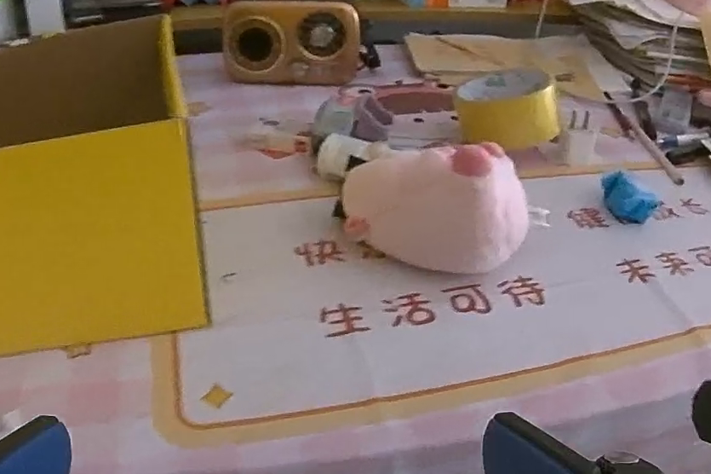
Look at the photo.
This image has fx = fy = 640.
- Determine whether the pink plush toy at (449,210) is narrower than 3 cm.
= nope
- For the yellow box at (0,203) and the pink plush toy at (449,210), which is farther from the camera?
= pink plush toy
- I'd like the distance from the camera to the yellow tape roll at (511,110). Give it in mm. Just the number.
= 456
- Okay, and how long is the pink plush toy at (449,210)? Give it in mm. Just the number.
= 105
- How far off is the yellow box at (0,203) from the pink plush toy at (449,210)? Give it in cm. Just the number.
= 22.1
